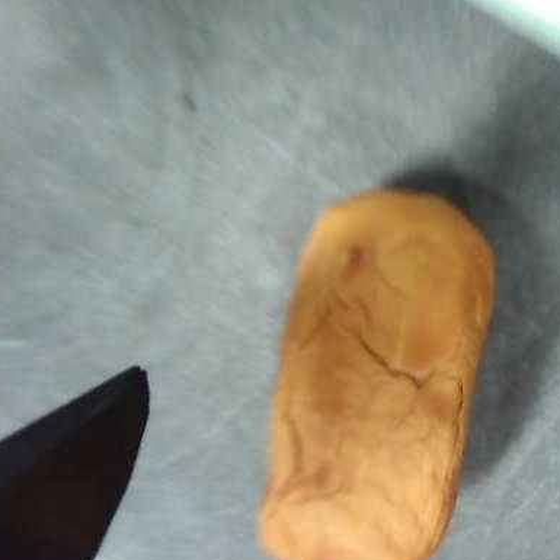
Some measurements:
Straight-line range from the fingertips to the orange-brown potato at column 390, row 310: 1.9 cm.
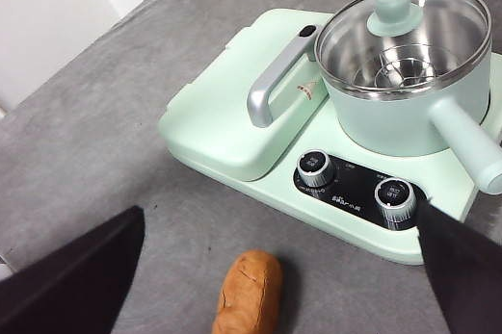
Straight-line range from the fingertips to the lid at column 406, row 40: 31.2 cm.
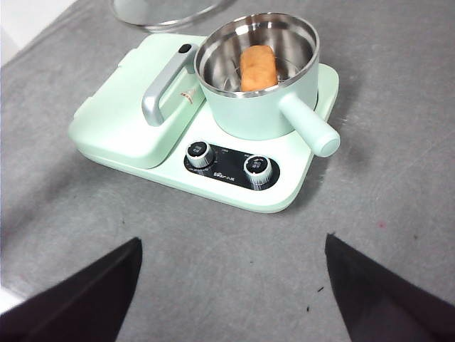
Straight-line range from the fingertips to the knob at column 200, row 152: 29.6 cm.
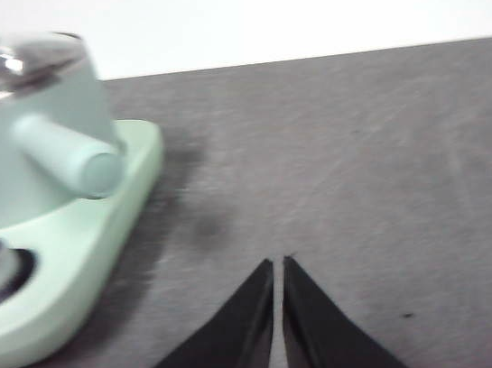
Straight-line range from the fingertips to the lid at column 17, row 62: 24.9 cm.
